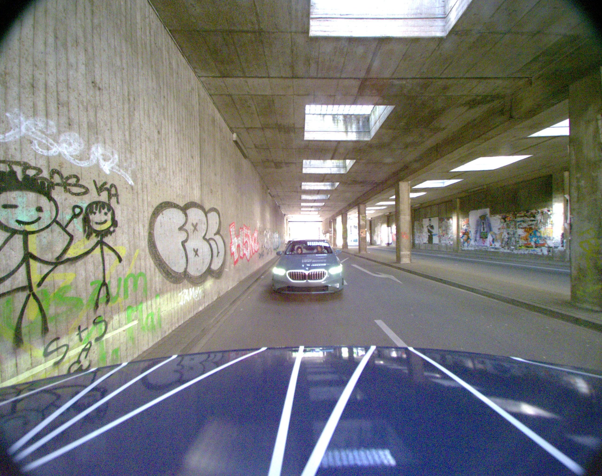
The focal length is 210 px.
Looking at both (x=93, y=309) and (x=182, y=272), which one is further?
(x=182, y=272)

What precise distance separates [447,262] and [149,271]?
14462 millimetres

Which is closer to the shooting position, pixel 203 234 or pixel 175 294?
pixel 175 294

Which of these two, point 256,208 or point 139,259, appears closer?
point 139,259

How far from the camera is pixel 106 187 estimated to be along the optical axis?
2.35m

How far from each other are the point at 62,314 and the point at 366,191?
50.0 ft

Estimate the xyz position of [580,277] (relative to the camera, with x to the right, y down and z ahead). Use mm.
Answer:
(4940, 652, 3757)

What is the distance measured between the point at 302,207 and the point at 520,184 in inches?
651

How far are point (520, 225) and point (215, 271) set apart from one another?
17292 mm

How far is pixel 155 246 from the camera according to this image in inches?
123

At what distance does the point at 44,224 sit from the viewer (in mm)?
1781

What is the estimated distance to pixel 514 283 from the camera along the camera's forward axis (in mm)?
6807

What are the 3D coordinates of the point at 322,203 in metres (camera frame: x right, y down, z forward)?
(1.91, -3.49, 19.92)

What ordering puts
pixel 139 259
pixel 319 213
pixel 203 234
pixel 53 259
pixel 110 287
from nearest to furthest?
1. pixel 53 259
2. pixel 110 287
3. pixel 139 259
4. pixel 203 234
5. pixel 319 213

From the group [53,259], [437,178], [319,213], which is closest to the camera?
[53,259]

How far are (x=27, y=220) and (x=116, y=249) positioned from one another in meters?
0.84

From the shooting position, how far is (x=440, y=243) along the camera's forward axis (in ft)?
66.7

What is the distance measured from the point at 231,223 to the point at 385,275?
649cm

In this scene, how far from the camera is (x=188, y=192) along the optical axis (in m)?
4.09

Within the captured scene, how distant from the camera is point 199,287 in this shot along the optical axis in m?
4.38

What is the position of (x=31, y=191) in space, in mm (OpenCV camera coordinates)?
(-2169, -389, 1696)

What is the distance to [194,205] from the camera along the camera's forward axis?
429cm

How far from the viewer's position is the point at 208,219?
4.91 metres
